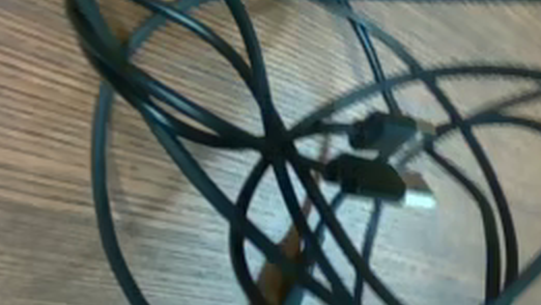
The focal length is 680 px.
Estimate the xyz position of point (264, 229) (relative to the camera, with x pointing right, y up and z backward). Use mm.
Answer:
(-2, -30, -261)

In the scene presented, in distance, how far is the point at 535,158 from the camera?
1.113ft

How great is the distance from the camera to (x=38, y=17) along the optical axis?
0.664 ft

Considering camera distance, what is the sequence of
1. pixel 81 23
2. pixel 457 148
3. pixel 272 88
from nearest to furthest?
pixel 81 23, pixel 272 88, pixel 457 148

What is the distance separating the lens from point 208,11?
0.228 metres

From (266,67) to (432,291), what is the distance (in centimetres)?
15.1

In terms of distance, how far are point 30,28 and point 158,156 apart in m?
0.056

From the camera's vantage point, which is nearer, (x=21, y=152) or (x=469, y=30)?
(x=21, y=152)

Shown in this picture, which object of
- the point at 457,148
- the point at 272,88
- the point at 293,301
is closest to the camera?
the point at 272,88

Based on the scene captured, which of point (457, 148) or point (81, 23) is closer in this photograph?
point (81, 23)

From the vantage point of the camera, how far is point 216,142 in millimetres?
234

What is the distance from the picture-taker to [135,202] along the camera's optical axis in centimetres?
23.2

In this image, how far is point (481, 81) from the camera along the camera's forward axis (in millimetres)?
303

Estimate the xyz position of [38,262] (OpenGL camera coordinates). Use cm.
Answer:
(-7.1, -3.5, -22.0)

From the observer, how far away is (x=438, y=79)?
0.288 meters

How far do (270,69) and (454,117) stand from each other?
0.328ft

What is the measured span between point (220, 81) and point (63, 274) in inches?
3.20

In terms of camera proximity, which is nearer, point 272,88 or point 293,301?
point 272,88

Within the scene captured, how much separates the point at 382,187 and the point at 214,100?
0.243 feet

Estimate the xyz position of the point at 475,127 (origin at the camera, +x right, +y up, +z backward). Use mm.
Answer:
(97, 12, -308)

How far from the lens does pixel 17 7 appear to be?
0.199 metres

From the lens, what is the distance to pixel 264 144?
236mm

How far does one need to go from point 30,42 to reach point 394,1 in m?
0.135
